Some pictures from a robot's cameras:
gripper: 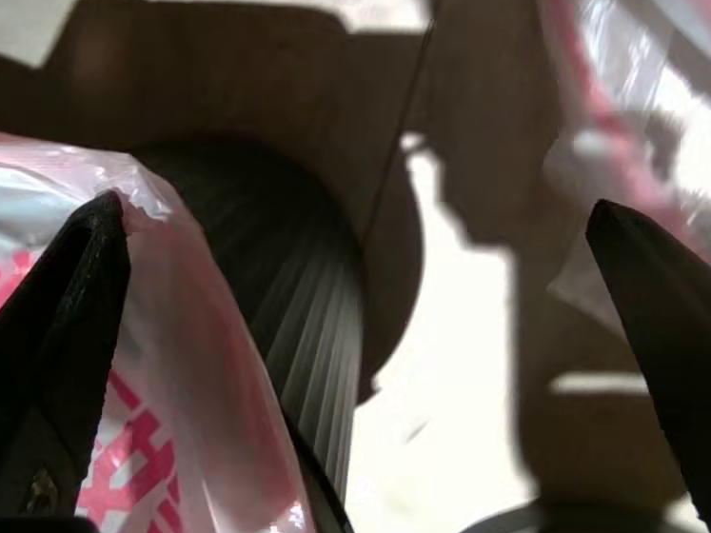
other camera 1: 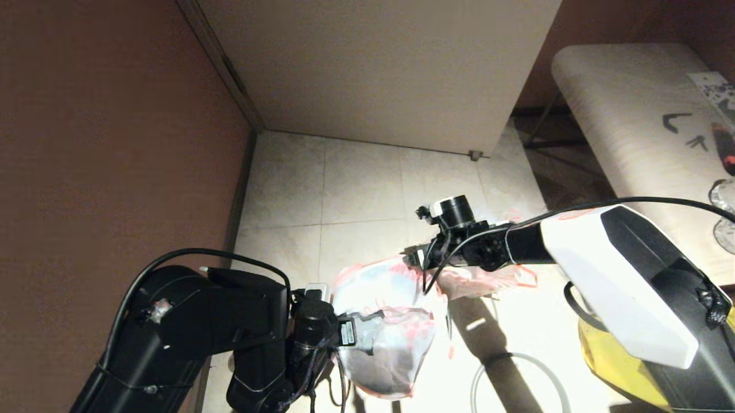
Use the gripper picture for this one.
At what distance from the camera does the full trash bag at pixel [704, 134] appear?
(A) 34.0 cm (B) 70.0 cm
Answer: A
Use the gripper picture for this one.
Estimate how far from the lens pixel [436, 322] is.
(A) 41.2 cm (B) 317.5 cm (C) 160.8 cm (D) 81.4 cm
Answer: A
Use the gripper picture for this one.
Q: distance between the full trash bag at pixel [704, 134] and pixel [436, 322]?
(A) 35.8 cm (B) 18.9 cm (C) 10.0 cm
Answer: B
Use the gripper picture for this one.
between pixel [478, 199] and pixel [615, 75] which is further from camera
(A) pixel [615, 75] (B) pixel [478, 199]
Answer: B
